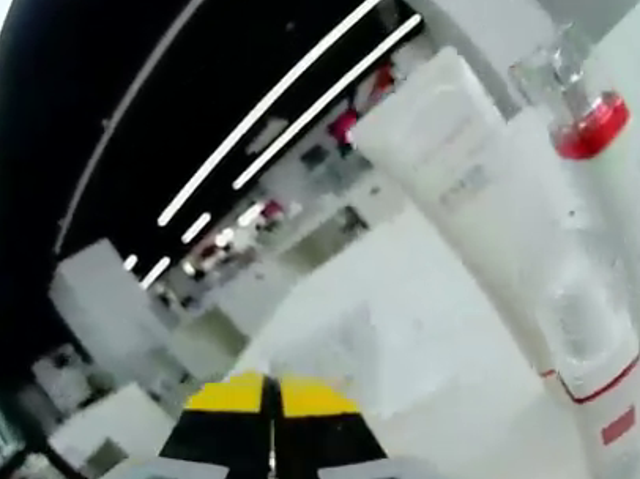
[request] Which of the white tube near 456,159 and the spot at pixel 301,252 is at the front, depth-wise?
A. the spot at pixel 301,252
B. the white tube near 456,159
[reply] B.
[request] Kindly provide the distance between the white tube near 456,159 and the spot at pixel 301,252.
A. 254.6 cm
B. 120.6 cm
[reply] A.
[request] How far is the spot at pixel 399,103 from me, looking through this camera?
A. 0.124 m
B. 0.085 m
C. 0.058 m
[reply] A.
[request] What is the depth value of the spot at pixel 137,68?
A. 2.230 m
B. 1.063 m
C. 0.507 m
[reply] A.
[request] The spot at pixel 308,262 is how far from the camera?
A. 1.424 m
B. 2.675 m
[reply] B.
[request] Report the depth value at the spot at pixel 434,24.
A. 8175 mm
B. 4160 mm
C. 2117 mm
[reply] C.
